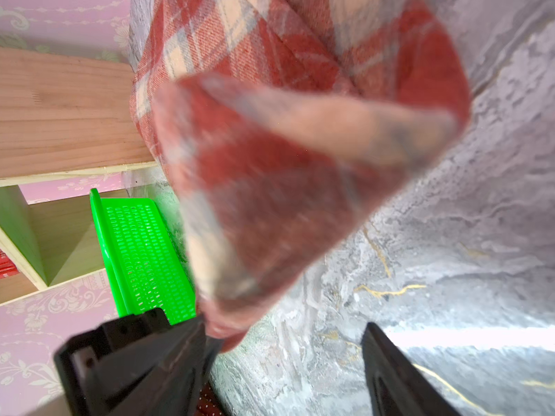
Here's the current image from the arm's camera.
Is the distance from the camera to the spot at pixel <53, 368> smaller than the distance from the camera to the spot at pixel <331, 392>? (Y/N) N.
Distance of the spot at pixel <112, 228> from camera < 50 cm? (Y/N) Y.
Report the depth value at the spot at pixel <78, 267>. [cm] About 56.2 cm.
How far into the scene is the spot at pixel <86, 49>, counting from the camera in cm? The depth is 39.4 cm.
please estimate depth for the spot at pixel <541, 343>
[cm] I'd say 9.5 cm.
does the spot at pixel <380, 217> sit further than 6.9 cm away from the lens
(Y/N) Y.
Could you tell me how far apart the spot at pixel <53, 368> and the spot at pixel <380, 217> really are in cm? It comes to 96.7 cm.
